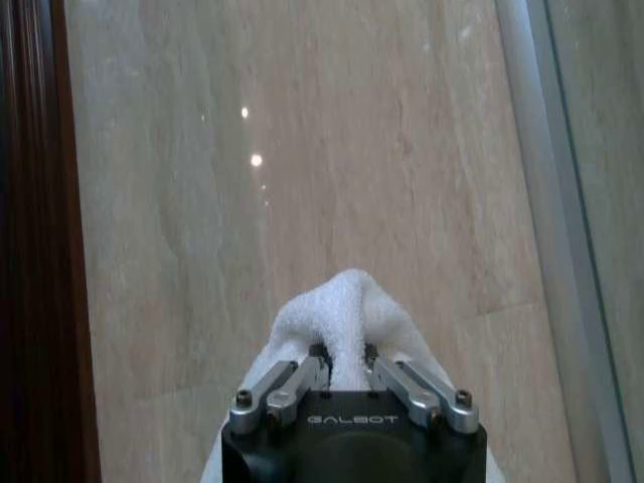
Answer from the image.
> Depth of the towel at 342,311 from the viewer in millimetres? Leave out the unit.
176
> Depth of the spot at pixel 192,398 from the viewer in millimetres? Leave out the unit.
305
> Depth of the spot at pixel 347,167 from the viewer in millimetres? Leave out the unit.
336
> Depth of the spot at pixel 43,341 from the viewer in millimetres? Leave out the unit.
280
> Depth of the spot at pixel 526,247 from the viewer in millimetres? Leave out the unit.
346
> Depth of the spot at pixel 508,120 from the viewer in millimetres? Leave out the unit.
356
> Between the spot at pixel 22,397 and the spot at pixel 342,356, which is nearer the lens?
spot at pixel 342,356
